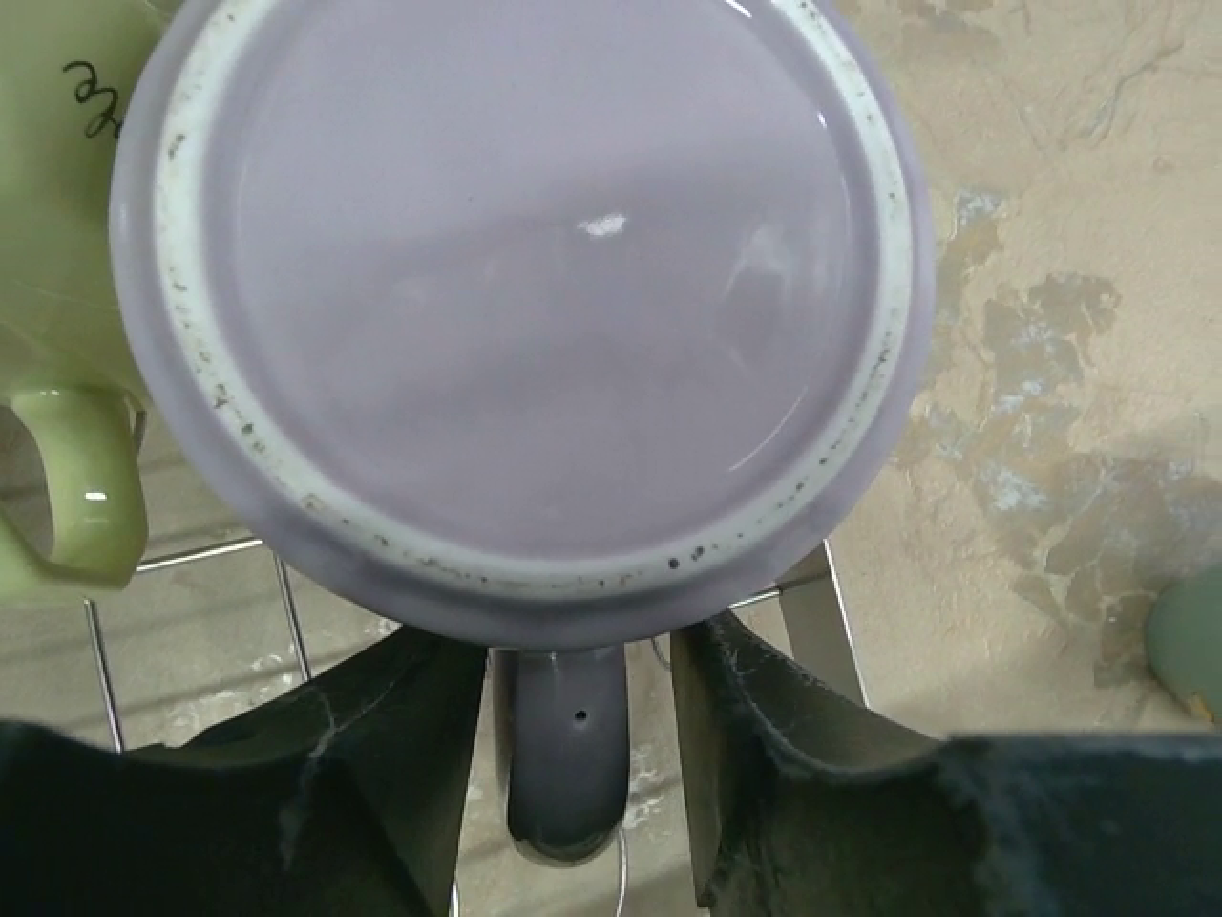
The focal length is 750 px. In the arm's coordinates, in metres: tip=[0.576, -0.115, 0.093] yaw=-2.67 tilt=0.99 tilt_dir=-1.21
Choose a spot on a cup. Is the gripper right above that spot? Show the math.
Cup: pixel (73, 56)
Spot straight below the gripper: (579, 589)
Offset right in the picture ≈ -0.064 m
Offset up in the picture ≈ 0.059 m
Picture right, in the arm's axes = (cos(yaw), sin(yaw)) = (cos(-2.67), sin(-2.67)) = (-0.891, -0.454)
Picture up, in the arm's axes = (-sin(yaw), cos(yaw)) = (0.454, -0.891)
Move = offset right · picture right + offset up · picture up = -0.064 · (-0.891, -0.454) + 0.059 · (0.454, -0.891) = (0.084, -0.024) m
Goal = tip + move = (0.576, -0.115) + (0.084, -0.024) = (0.660, -0.139) m
Length of the move = √(0.084² + (-0.024)²) = 0.087 m
Lined up (within 0.02 m)? 0.087 ≥ 0.02, so no
